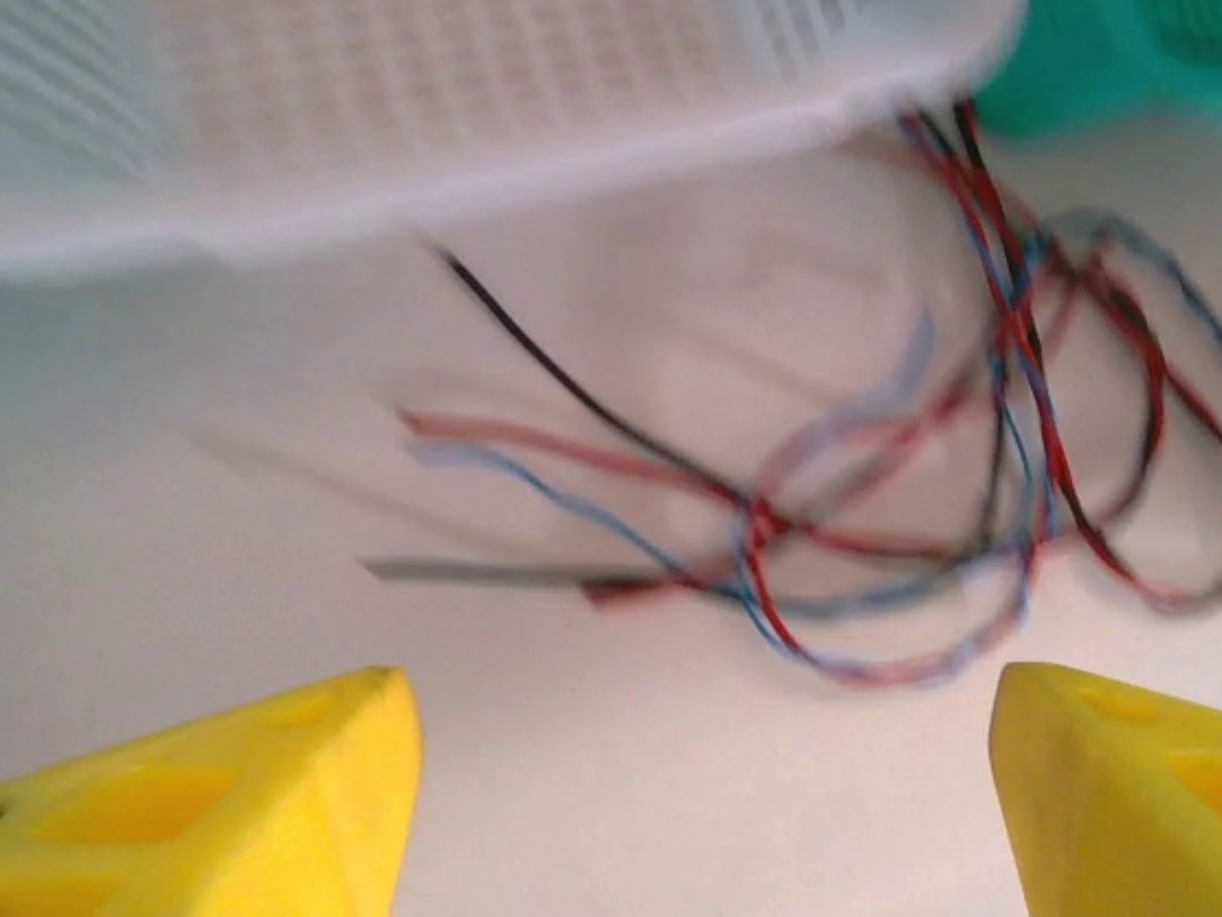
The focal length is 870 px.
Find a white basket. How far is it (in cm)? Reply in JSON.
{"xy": [409, 42], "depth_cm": 28.0}
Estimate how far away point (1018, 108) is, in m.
0.30
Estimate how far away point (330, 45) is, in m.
0.27
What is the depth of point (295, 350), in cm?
26.1
